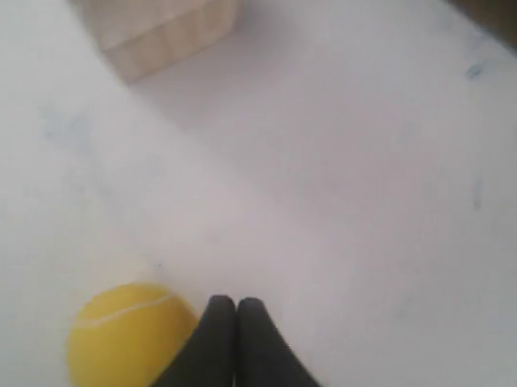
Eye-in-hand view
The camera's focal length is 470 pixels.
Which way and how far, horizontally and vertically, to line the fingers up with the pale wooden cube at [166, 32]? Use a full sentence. The planar move that aligns the end effector with the pale wooden cube at [166, 32] is 2.5 cm to the left and 7.2 cm up.
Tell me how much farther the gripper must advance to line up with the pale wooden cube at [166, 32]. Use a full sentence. Ignoring sideways offset, the pale wooden cube at [166, 32] is ahead of the fingertips along the gripper's axis by 8.8 cm.
